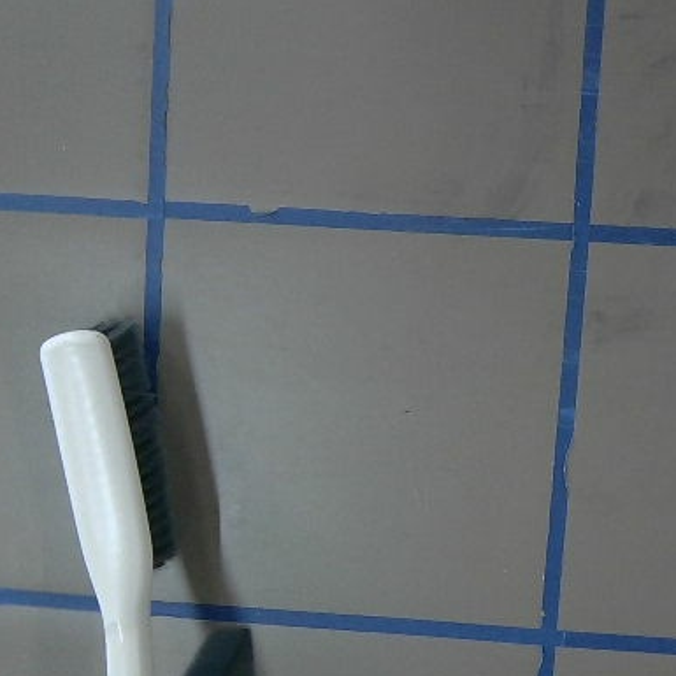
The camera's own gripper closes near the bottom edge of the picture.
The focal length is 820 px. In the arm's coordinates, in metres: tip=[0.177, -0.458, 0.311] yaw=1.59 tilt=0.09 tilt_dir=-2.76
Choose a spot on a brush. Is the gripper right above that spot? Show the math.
Brush: pixel (100, 392)
Going straight down, the gripper lands at: (480, 437)
Offset right in the image ≈ -0.197 m
Offset up in the image ≈ 0.034 m
Image right, in the arm's axes = (cos(yaw), sin(yaw)) = (cos(1.59), sin(1.59)) = (-0.019, 1.000)
Image up, in the arm's axes = (-sin(yaw), cos(yaw)) = (-1.000, -0.019)
Move = offset right · image right + offset up · image up = -0.197 · (-0.019, 1.000) + 0.034 · (-1.000, -0.019) = (-0.030, -0.198) m
New position = tip + move = (0.177, -0.458) + (-0.030, -0.198) = (0.147, -0.656) m
Distance to move = √((-0.030)² + (-0.198)²) = 0.200 m
Lined up (within 0.02 m)? 0.200 ≥ 0.02, so no
